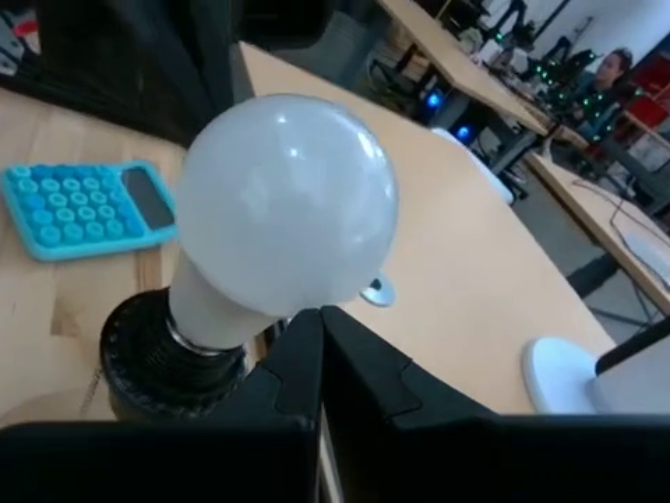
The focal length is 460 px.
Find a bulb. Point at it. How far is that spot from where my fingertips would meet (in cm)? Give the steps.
Where the fingertips would meet: at (328, 329), depth ≈ 10.9 cm
Bulb: at (286, 186), depth ≈ 11.7 cm
Ahead = object depth − fingertip depth = 11.7 − 10.9 = 0.8 cm
Right of the fingertips ≈ -1.0 cm
Down from the fingertips ≈ -3.5 cm
Distance = √(ahead² + right² + down²) = √(0.8² + (-1.0)² + (-3.5)²) = 3.7 cm
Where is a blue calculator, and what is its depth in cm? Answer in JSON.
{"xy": [88, 210], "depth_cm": 42.9}
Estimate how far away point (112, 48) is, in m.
0.15
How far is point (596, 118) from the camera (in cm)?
341.1
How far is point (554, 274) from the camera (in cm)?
108.4
